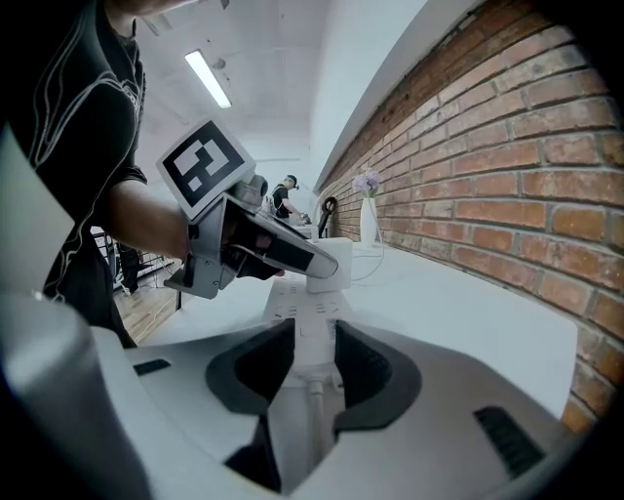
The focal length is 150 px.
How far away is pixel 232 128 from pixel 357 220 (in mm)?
3449

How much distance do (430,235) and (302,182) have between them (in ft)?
9.119

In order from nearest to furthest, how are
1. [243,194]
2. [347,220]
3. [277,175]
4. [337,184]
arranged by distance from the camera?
[243,194]
[347,220]
[337,184]
[277,175]

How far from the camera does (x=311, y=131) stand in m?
2.353

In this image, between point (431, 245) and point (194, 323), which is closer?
point (194, 323)

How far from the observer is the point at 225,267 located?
134 mm

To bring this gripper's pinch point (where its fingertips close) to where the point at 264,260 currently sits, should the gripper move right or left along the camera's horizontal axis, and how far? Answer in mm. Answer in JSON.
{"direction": "left", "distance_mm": 37}

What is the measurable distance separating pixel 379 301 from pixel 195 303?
0.307 metres

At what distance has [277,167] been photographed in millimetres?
2682

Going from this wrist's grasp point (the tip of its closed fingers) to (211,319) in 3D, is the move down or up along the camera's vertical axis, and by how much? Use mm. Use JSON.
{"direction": "down", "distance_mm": 45}

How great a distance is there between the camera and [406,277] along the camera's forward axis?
0.293 meters

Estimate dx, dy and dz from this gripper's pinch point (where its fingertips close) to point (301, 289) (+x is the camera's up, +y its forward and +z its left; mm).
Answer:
(7, 58, 6)

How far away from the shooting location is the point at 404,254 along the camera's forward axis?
1.596 ft

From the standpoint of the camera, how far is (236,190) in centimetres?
11.0

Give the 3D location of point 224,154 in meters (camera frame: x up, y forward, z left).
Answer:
(0.071, 0.089, 0.066)

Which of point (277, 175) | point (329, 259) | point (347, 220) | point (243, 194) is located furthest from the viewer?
point (277, 175)

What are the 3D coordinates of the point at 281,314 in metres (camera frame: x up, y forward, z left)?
(-0.063, 0.132, 0.030)

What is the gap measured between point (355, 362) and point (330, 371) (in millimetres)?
30

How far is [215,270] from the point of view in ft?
0.422

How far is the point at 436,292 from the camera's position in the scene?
0.217 m

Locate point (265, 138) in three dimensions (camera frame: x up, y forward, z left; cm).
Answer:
(230.7, 253.7, 97.4)

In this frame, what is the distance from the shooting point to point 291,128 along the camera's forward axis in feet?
8.337

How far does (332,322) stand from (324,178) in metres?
2.056

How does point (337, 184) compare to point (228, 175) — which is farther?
point (337, 184)

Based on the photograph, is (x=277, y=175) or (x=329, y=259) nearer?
(x=329, y=259)

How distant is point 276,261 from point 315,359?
0.090 m

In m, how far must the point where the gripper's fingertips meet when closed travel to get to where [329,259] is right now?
0.065
